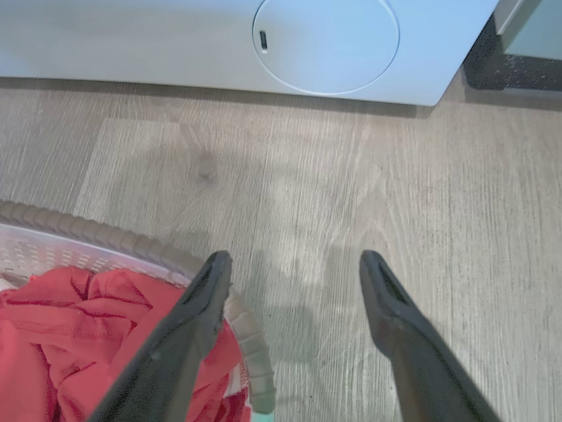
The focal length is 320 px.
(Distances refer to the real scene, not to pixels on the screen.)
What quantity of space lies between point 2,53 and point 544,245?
54.0 cm

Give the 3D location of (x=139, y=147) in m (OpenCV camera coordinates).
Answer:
(-0.148, -0.066, 0.335)

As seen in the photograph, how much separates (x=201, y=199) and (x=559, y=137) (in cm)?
36.9

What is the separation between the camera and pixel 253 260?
29.6 centimetres

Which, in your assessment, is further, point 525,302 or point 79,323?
point 525,302

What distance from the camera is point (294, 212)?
0.305 m

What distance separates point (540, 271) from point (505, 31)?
0.204 meters

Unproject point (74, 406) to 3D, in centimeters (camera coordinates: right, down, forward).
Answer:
(-13.0, 12.3, 20.1)

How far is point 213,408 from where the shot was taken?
0.213 meters

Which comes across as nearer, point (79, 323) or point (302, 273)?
point (79, 323)

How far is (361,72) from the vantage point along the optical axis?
0.847ft

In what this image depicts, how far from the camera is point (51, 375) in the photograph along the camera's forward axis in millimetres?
206

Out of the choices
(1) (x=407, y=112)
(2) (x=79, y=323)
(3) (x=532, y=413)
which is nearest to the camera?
(2) (x=79, y=323)

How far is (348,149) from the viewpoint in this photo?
1.046 feet

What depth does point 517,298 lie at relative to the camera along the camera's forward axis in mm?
268

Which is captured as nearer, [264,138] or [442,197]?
[442,197]

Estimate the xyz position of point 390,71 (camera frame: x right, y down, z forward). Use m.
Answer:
(0.089, -0.114, 0.254)

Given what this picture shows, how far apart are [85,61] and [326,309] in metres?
0.316

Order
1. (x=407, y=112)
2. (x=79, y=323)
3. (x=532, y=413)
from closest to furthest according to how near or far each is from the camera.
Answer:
(x=79, y=323) < (x=532, y=413) < (x=407, y=112)

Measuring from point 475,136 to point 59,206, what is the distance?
0.425 meters

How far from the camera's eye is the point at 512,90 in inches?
12.83

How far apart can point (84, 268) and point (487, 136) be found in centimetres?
37.7

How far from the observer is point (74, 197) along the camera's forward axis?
1.064ft
